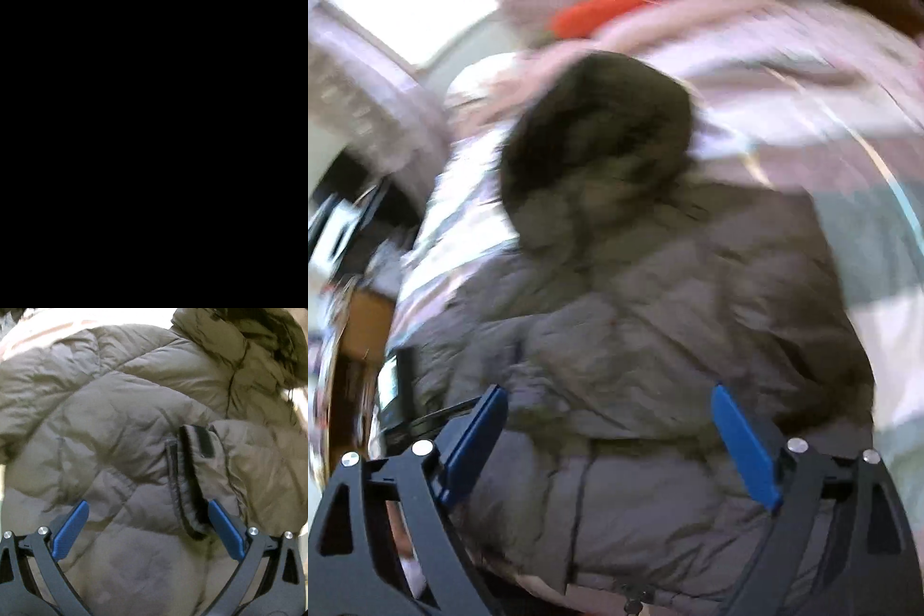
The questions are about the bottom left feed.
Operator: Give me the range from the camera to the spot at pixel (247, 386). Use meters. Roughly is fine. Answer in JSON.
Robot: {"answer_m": 0.18}
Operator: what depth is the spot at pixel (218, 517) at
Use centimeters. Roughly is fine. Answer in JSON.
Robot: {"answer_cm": 10}
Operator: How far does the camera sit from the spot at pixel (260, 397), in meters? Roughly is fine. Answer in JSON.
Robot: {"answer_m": 0.18}
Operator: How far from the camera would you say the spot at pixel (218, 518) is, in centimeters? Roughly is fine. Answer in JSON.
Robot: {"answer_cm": 10}
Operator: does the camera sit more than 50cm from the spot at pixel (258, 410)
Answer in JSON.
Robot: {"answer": false}
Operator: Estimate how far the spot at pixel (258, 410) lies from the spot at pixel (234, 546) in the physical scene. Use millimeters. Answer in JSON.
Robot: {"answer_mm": 215}
